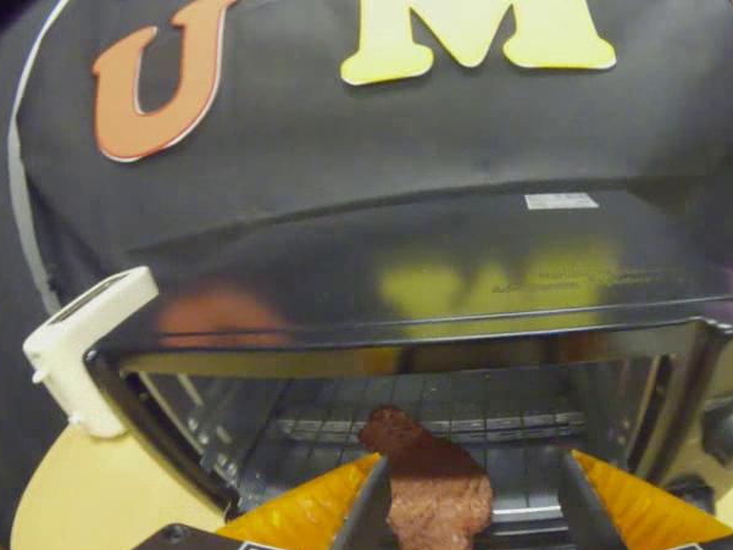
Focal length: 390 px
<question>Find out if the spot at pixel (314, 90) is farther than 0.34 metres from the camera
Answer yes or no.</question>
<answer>yes</answer>
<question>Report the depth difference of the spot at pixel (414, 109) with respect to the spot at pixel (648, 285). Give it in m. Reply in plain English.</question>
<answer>Seen from the camera, the spot at pixel (414, 109) lies further off than the spot at pixel (648, 285) by about 0.350 metres.</answer>
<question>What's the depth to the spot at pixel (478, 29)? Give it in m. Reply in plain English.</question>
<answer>Measured from the camera, the spot at pixel (478, 29) is 0.414 metres away.</answer>
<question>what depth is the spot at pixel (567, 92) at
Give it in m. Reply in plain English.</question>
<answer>The distance between the camera and the spot at pixel (567, 92) comes out to 0.410 metres.</answer>
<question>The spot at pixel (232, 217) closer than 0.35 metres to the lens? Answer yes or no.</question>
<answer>no</answer>
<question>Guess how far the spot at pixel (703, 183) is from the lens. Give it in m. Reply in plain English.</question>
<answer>As far as I can tell, the spot at pixel (703, 183) is 0.389 metres from the camera.</answer>
